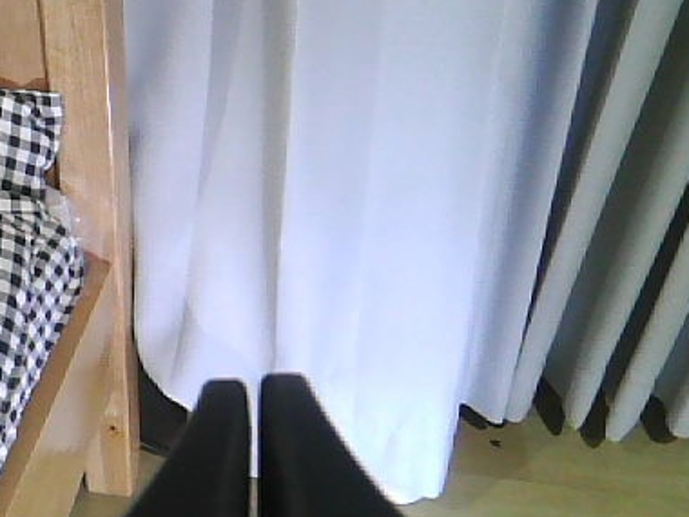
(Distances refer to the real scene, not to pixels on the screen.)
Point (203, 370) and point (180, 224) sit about seven inches from each other.
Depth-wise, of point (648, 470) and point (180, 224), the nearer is point (180, 224).
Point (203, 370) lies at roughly forty-two inches from the camera.
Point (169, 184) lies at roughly forty inches from the camera.
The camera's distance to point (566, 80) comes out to forty-one inches.
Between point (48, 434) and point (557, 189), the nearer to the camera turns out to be point (48, 434).
